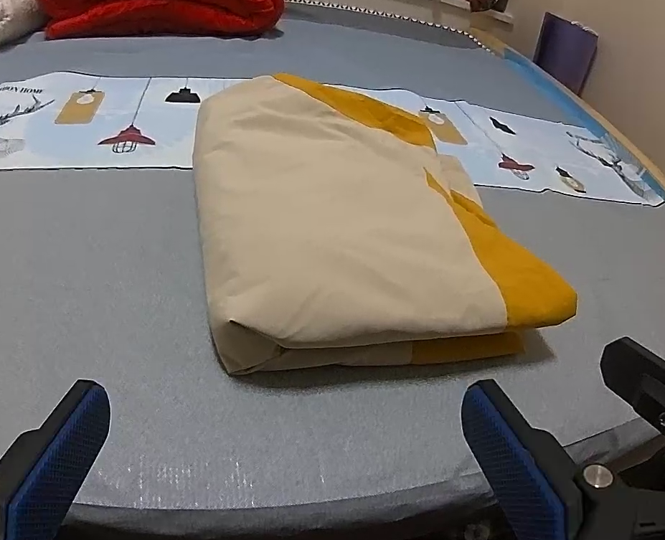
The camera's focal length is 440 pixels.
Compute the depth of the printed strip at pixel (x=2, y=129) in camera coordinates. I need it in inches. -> The camera is 19.4 inches from the printed strip at pixel (x=2, y=129).
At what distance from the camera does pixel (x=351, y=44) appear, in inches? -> Maybe 40.1 inches.
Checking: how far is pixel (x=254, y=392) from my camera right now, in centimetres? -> It's about 31.3 centimetres away.
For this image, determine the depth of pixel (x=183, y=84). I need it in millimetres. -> It's about 681 millimetres away.
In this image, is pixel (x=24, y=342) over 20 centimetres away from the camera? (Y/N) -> Y
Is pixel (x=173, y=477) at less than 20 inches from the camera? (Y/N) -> Y
